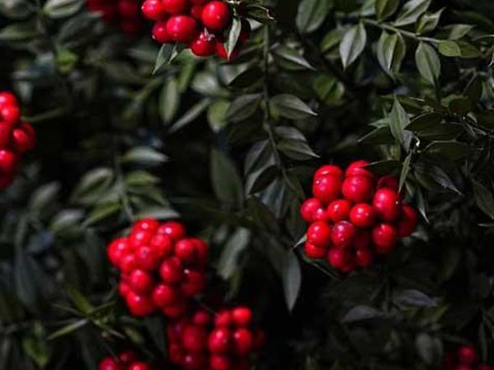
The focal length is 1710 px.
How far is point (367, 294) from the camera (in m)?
0.619
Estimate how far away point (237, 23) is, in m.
0.584
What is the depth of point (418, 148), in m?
0.589
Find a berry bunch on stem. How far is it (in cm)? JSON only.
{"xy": [355, 216], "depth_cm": 58.7}
